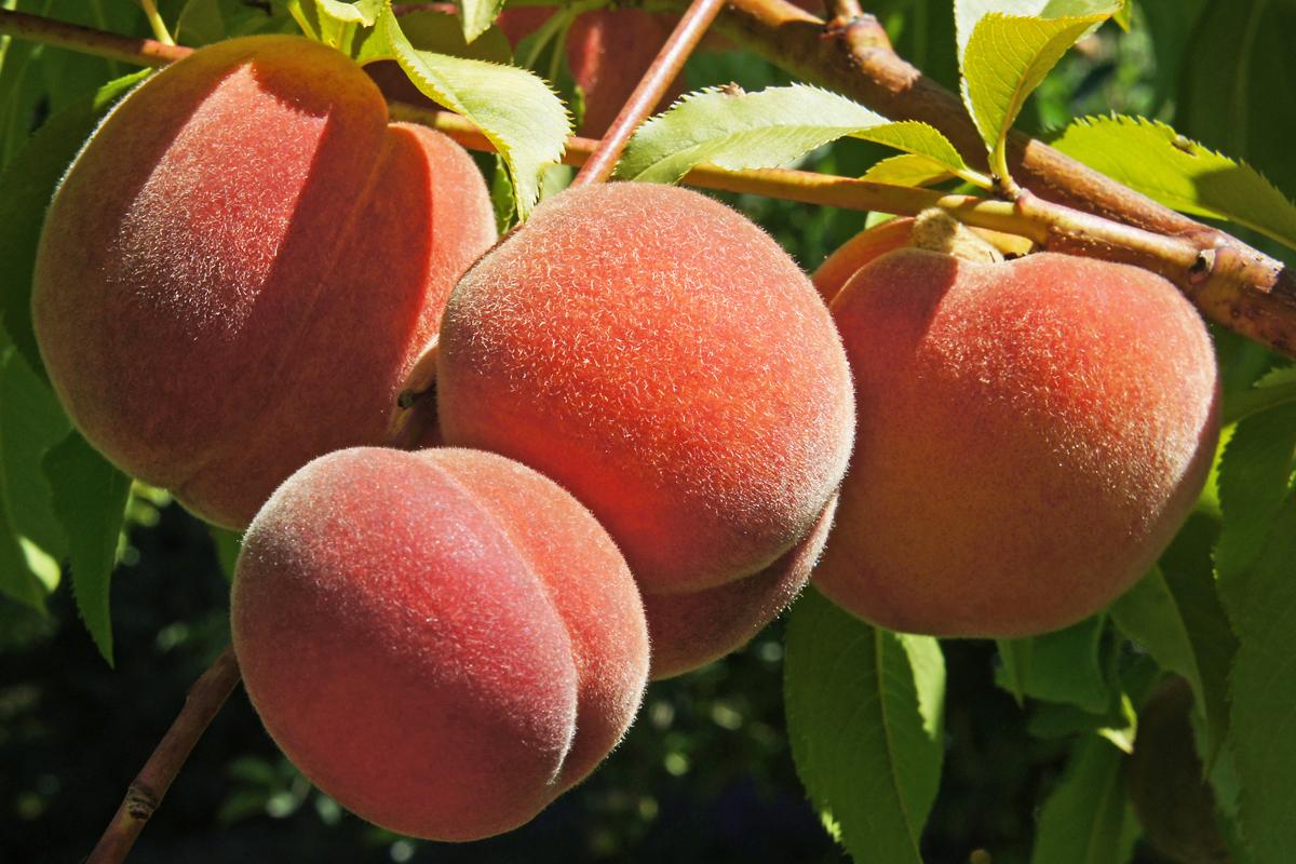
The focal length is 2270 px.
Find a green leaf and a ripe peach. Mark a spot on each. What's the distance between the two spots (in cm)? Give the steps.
Green leaf: pixel (767, 134), depth ≈ 36.1 cm
Ripe peach: pixel (251, 270), depth ≈ 34.6 cm
Offset across the image ≈ 8.3 cm
Depth offset = 36.1 − 34.6 = 1.5 cm
Distance = √(offset across the image² + depth offset²) = √(8.3² + 1.5²) = 8.4 cm
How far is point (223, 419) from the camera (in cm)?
34.8
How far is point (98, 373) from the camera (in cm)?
34.9
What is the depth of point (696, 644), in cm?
33.8
